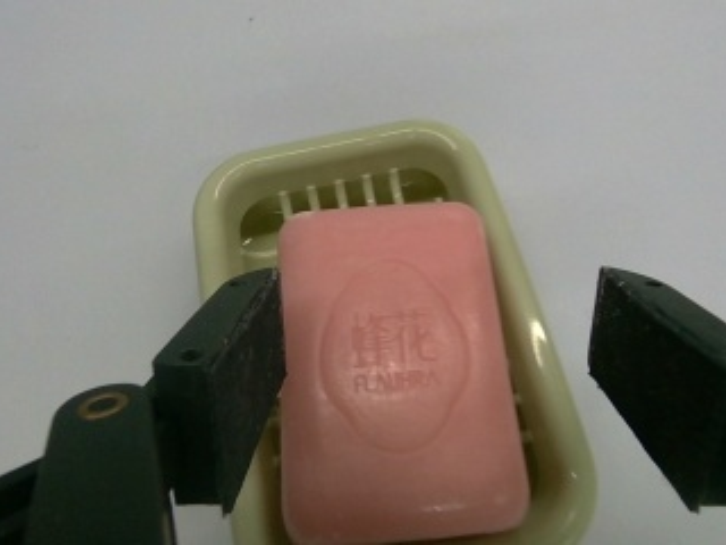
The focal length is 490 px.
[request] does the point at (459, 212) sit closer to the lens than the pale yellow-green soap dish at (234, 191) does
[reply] yes
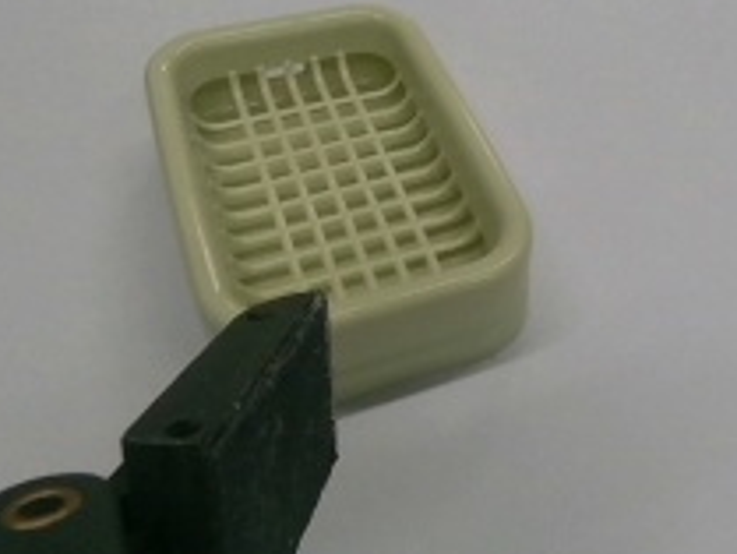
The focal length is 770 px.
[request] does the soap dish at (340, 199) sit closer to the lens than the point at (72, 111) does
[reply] yes
